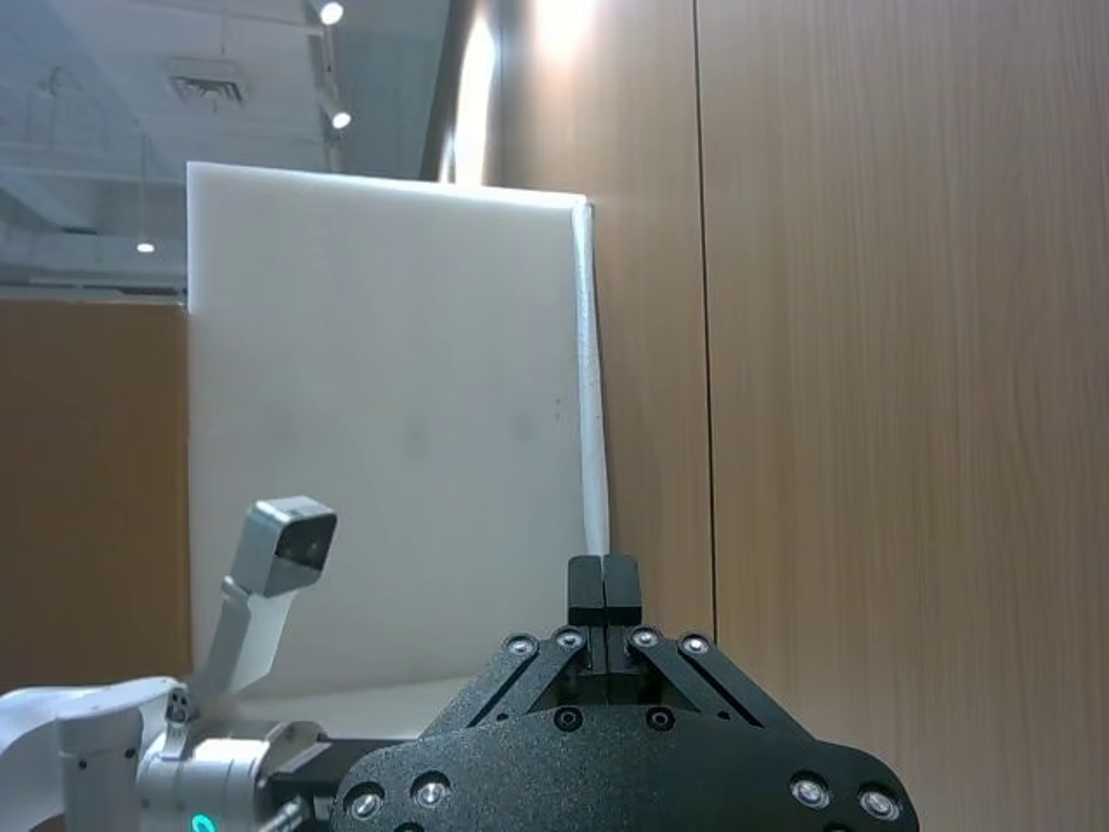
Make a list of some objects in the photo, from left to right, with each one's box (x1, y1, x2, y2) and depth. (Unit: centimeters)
1. brown wooden panel: [0, 302, 191, 692], 78.3 cm
2. ceiling air vent: [168, 59, 246, 113], 275.8 cm
3. white foam board: [189, 165, 608, 697], 89.5 cm
4. ceiling light: [317, 87, 352, 130], 292.8 cm
5. brown wooden panel: [490, 0, 712, 631], 90.8 cm
6. brown wooden panel: [698, 0, 1109, 832], 39.5 cm

